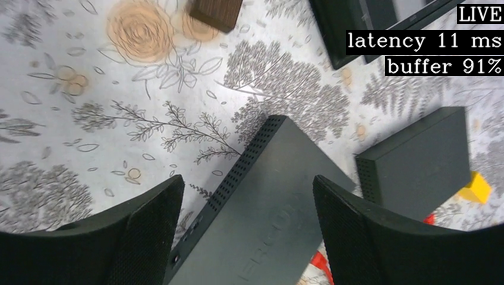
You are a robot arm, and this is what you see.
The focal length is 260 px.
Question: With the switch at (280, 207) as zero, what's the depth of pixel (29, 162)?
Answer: Roughly -49 millimetres.

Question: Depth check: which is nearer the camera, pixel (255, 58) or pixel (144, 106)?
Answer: Pixel (144, 106).

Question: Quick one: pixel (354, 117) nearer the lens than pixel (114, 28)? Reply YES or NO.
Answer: NO.

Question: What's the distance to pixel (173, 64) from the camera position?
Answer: Roughly 174 millimetres.

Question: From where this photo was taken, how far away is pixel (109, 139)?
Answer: Roughly 162 millimetres.

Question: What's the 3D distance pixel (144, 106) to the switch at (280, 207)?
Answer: Roughly 121 millimetres.

